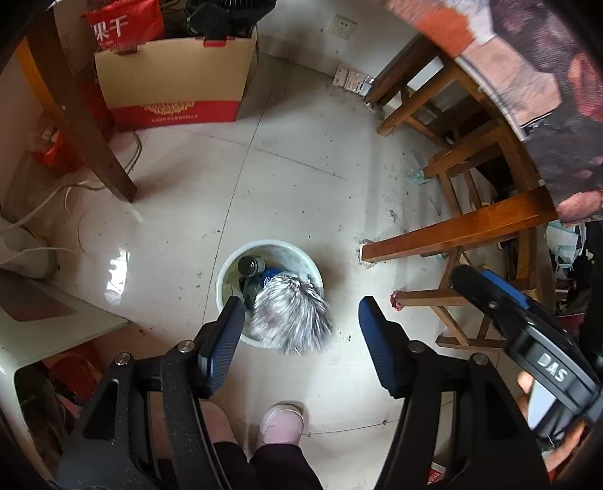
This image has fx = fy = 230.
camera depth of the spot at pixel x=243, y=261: 16.1 inches
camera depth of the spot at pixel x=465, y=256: 24.3 inches
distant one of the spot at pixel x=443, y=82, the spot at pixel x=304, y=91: The spot at pixel x=304, y=91
